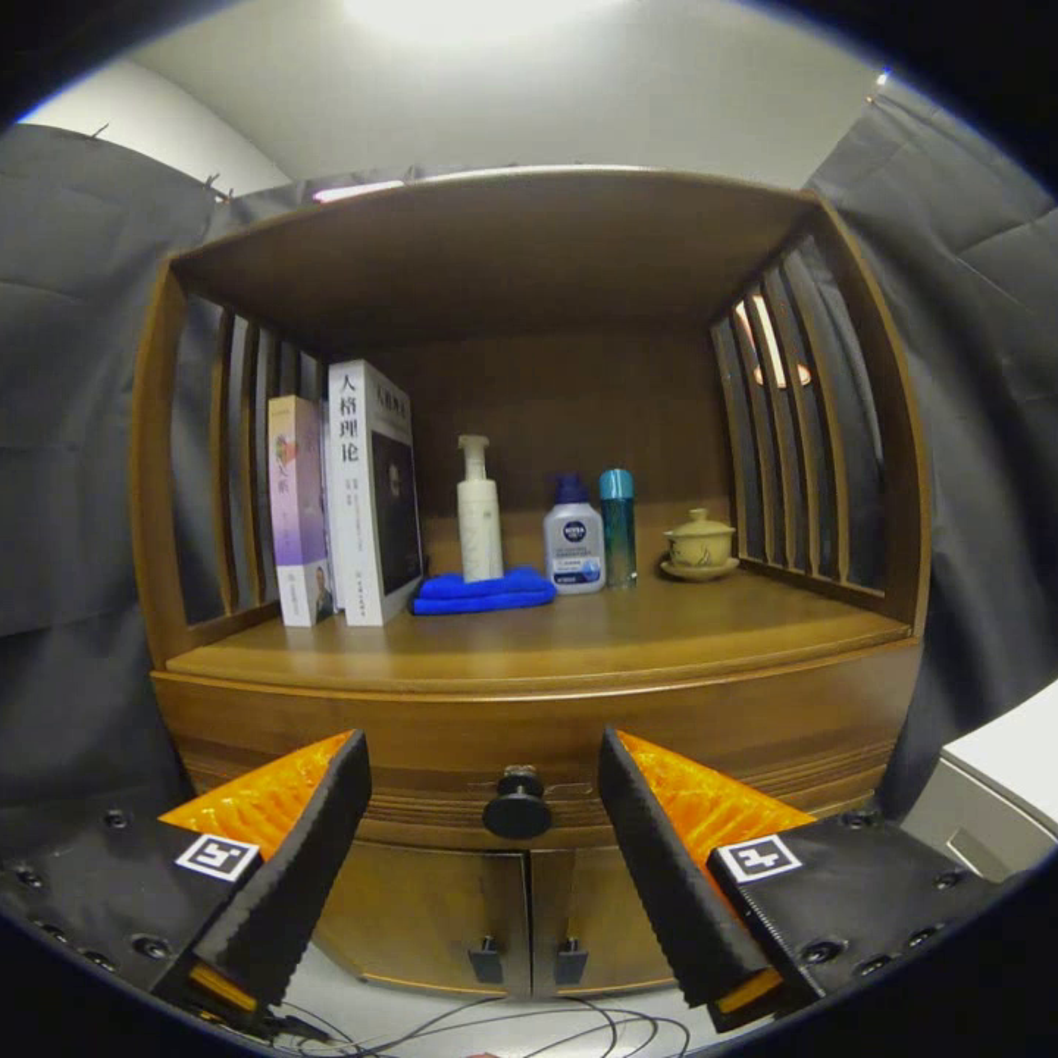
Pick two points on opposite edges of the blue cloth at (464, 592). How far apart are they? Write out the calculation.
True size ≈ 12.8 cm
Opposite edges: (416, 597), (552, 585)
Apparent size = √((552 - 416)² + (597 - 585)²) = 137 px
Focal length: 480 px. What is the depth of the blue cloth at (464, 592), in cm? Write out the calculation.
Distance = focal length × true size / apparent size = 480 × 12.8 / 137 = 44.8 cm
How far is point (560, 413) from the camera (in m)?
0.589
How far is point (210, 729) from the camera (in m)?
0.264
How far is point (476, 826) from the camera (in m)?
0.247
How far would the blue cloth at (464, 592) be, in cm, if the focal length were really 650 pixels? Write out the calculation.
Distance = focal length × true size / apparent size = 650 × 12.8 / 137 = 60.7 cm
